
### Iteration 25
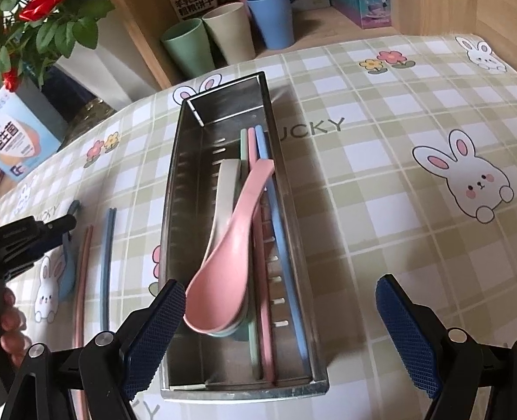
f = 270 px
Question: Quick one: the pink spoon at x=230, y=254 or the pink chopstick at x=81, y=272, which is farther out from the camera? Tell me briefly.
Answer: My answer is the pink chopstick.

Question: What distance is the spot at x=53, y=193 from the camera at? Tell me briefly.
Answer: Maybe 36.2 centimeters.

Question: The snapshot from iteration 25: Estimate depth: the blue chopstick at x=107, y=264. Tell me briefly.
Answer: 24.1 centimeters.


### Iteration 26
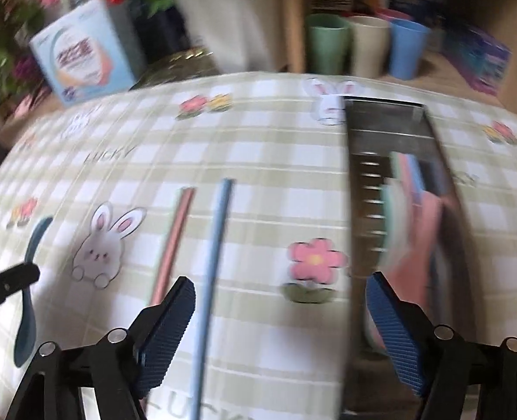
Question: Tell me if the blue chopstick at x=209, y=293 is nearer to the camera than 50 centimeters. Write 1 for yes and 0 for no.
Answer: 1

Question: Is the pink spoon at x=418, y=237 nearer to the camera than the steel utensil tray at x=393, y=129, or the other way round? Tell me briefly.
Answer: That's the pink spoon.

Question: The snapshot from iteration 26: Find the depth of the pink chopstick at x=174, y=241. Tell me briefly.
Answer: I'd estimate 22.9 centimeters.

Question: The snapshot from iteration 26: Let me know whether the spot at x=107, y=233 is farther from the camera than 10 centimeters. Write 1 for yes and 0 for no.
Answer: 1

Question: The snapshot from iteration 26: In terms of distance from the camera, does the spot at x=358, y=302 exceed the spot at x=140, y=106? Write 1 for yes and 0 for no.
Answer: 0

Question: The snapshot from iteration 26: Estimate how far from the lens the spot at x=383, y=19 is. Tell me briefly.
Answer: 35.1 centimeters.

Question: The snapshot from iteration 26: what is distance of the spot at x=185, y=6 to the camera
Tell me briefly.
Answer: Close to 30.3 centimeters.

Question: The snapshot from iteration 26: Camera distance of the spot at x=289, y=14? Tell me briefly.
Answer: Maybe 28.3 centimeters.

